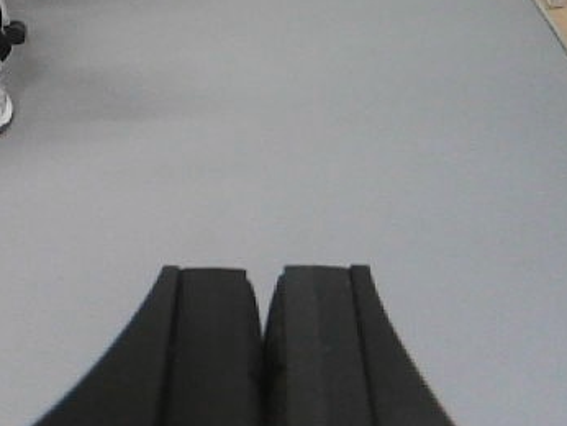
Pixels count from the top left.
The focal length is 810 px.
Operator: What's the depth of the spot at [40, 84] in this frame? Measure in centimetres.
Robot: 182.5cm.
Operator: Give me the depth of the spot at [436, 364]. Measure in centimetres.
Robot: 120.3cm.
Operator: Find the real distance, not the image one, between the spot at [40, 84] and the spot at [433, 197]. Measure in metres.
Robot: 0.932m.
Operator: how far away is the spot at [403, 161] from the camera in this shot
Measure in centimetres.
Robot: 154.6cm.
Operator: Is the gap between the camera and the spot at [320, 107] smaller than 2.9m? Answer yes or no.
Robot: Yes.
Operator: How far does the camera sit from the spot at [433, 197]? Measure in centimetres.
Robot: 146.5cm.
